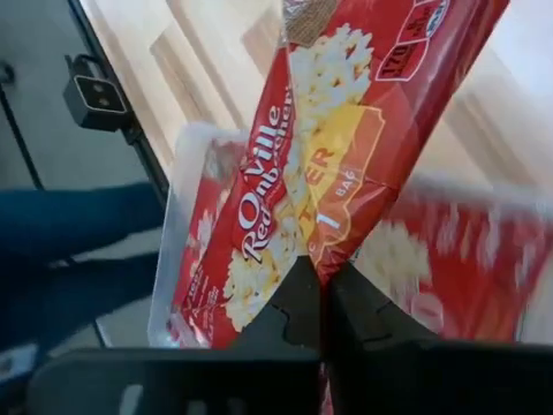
[request] What's the distance from my viewpoint to the surface at (491, 214)? Reply in plain English.
[reply] Along the camera's viewing axis, the surface at (491, 214) is 20.5 cm out.
[request] How far is it from the surface at (192, 66) over to the surface at (491, 214)? Reply in plain English.
[reply] As the crow flies, the surface at (192, 66) to the surface at (491, 214) is 26.9 cm.
[request] Depth check: which is nearer the camera, the surface at (343, 84) or the surface at (142, 361)? Reply in plain English.
[reply] Of the two, the surface at (343, 84) and the surface at (142, 361), the one nearest the camera is the surface at (142, 361).
